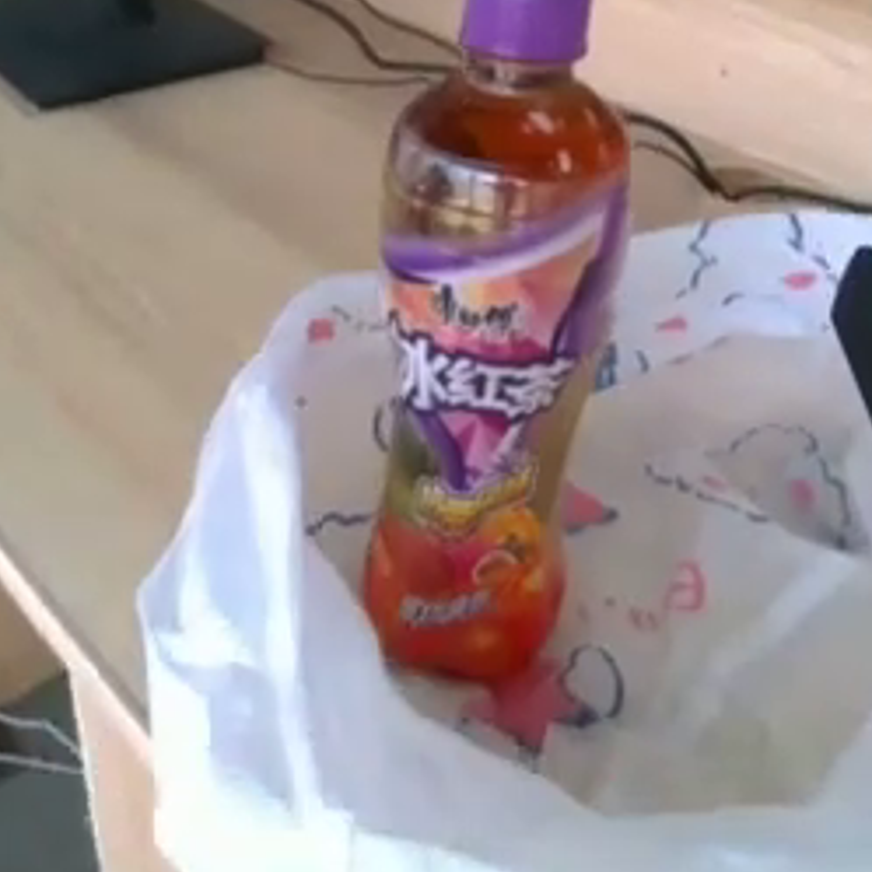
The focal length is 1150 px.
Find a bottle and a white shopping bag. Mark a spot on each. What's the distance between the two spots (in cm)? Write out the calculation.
Bottle: pixel (506, 159), depth ~ 20.6 cm
White shopping bag: pixel (730, 761), depth ~ 29.1 cm
Gap in the image plane ~ 15.7 cm
Depth gap = 29.1 - 20.6 = 8.5 cm
Distance = sqrt(gap in the image plane**2 + depth gap**2) = sqrt(15.7**2 + 8.5**2) = 17.9 cm
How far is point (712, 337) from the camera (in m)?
0.359
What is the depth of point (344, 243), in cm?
54.1
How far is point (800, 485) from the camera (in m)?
0.363
